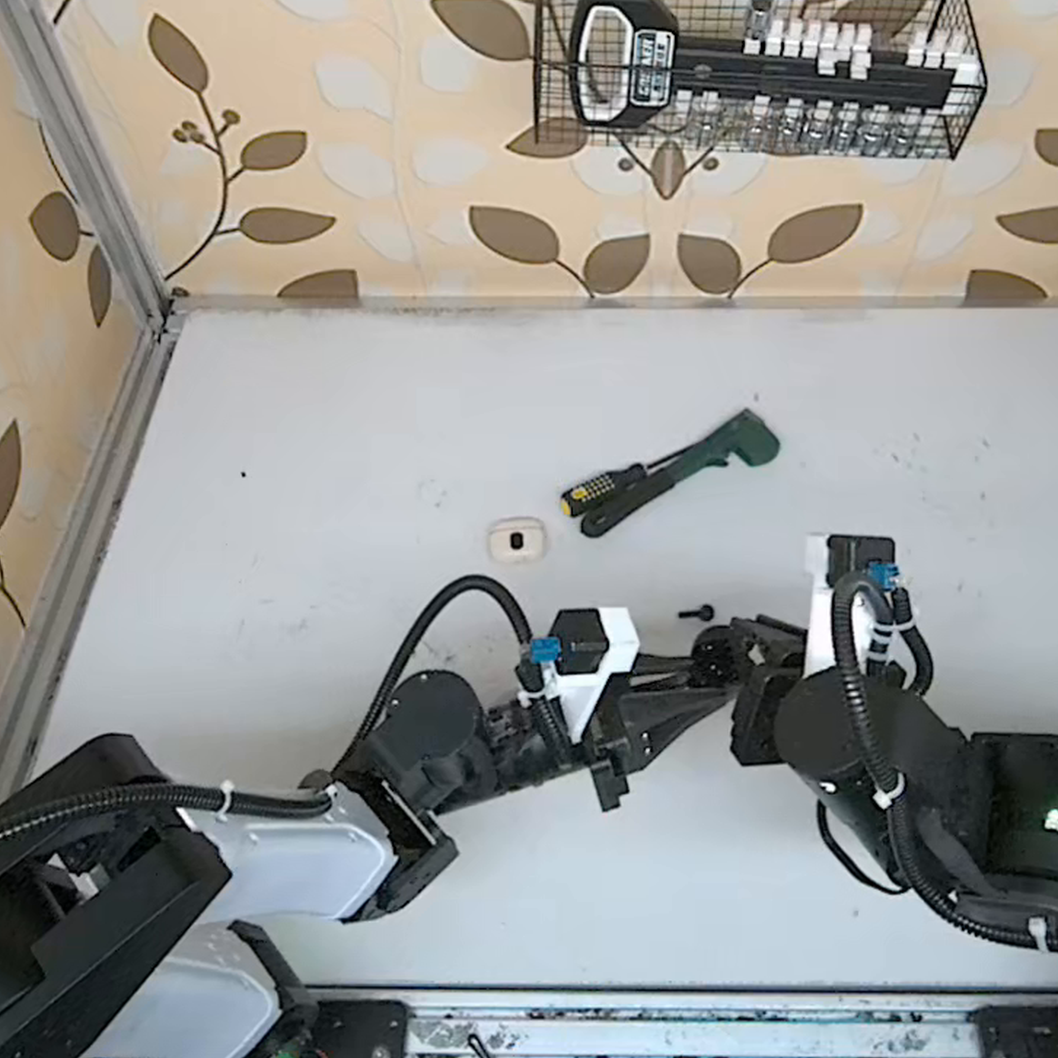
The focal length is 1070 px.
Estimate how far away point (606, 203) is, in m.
1.158
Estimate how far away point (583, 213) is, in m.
1.165
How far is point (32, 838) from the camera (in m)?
0.431
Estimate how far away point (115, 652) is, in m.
0.970
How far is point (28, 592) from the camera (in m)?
1.020
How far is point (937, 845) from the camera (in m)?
0.504
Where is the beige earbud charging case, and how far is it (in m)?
(509, 541), 1.003 m
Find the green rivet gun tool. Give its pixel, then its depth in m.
(602, 500), 1.038 m
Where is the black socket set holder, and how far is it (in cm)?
(631, 61), 84.9 cm
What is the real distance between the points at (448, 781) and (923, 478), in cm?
61.9
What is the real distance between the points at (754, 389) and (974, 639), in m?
0.335
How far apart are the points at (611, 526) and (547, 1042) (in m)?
0.439
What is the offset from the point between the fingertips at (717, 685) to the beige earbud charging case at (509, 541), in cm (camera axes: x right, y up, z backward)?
-16.4, 6.5, -27.6
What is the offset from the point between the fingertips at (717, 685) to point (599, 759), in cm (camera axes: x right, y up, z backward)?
-8.0, -3.3, 5.4
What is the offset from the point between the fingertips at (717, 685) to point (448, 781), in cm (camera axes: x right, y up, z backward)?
-17.2, -3.9, 7.6
